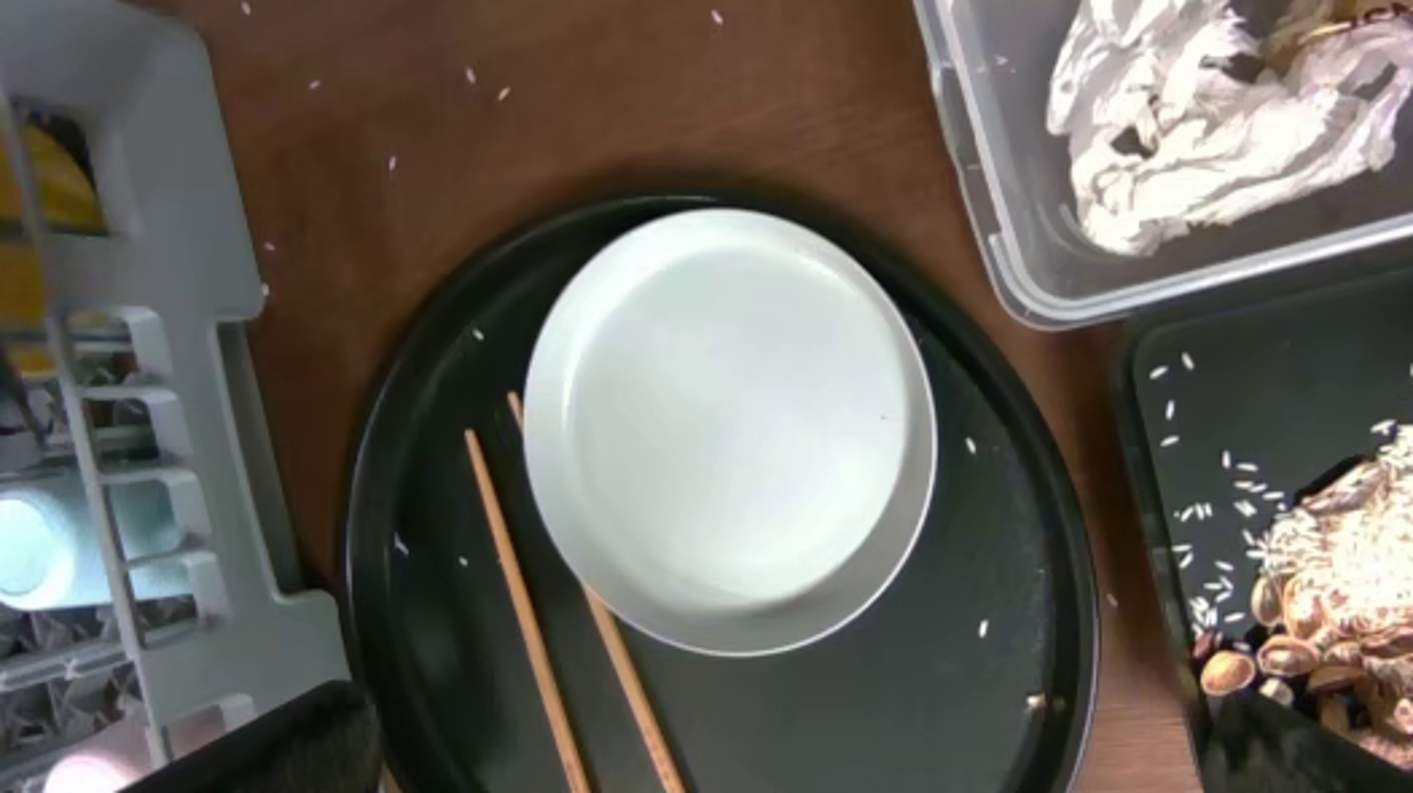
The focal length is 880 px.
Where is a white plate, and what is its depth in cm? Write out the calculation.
Pixel: (732, 428)
Endpoints: (729, 211), (729, 654)
Span in pixels = 654 - 211 = 443 px
Real span ≈ 19.1 cm
Depth = focal length × real span / span in pixels = 880 × 19.1 / 443 = 37.9 cm
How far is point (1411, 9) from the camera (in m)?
0.269
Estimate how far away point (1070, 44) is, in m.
0.315
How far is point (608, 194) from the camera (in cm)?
37.8
